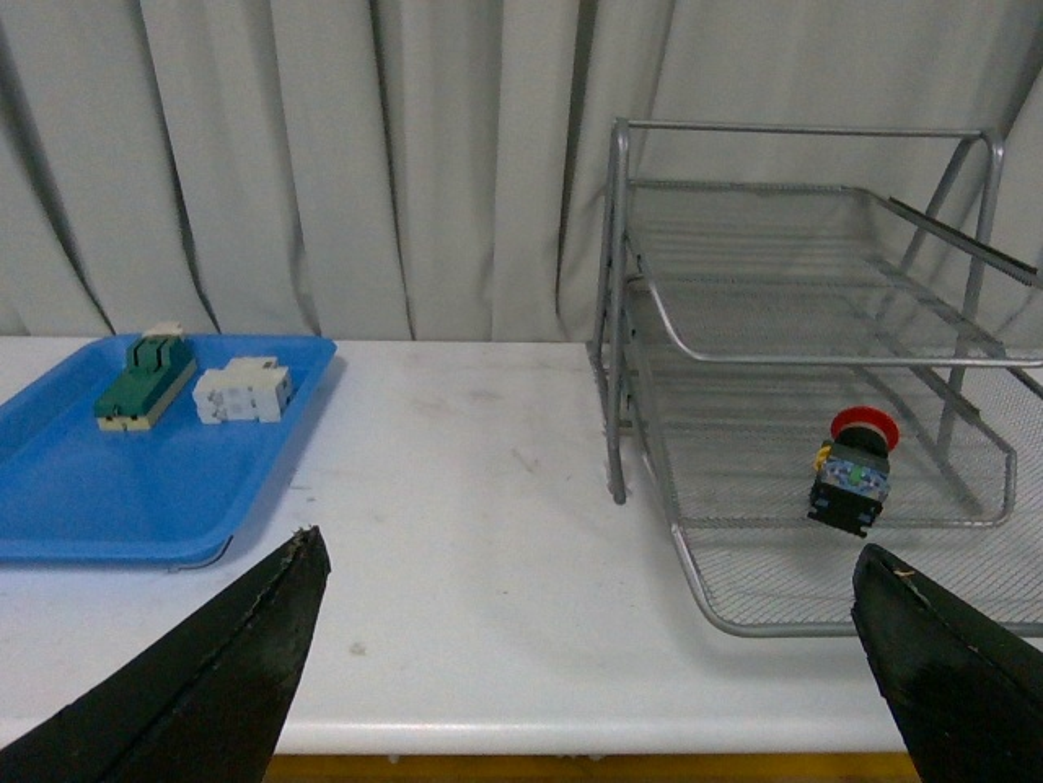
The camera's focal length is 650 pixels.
- What's the actual width across the white block seen at [242, 390], in meters?
- around 0.082 m
- Straight-line distance, the green terminal block seen at [144, 380] to the white block seen at [242, 390], in meters?
- around 0.106 m
- Tell me how far into the scene the green terminal block seen at [144, 380] sits, measured from the camera. Measure in meters.
- around 0.595 m
